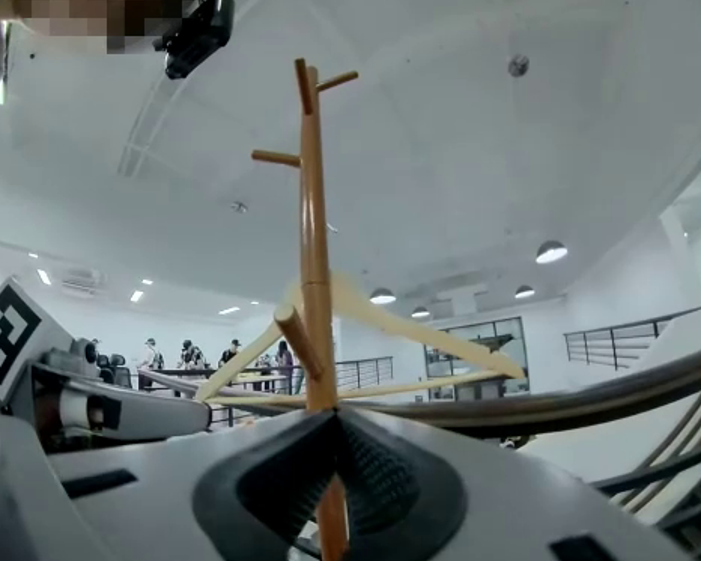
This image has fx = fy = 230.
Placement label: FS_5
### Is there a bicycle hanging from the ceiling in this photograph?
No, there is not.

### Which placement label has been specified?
The specified placement label is FS_5.

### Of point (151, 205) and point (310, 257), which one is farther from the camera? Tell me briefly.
Farther: point (151, 205)

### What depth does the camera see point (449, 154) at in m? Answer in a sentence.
That's 2.44 m.

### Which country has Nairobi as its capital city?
Kenya.

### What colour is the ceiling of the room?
White.

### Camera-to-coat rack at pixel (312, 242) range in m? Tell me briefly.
Approximately 0.25 m.

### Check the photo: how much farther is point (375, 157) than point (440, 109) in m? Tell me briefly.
0.54 m.

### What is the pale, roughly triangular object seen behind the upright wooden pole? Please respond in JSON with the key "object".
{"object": "clothes hanger"}

